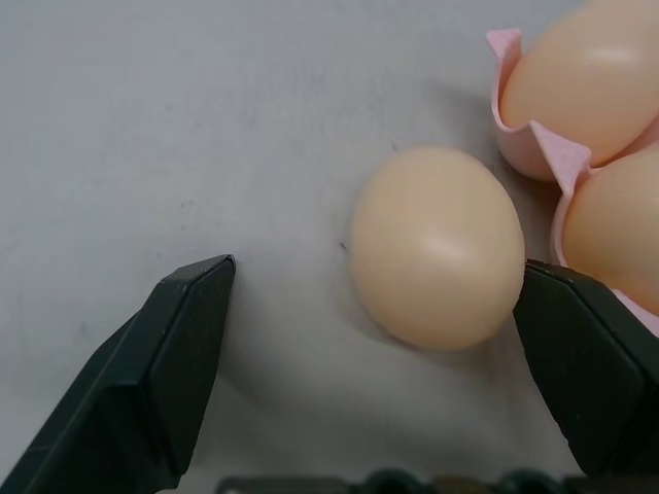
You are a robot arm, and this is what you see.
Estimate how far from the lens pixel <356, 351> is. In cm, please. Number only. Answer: 9.6
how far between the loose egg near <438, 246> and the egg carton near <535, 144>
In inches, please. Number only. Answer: 1.9
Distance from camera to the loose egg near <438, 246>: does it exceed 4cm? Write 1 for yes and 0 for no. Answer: 1
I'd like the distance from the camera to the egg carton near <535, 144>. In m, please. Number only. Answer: 0.102
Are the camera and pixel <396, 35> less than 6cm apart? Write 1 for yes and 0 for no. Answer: 0
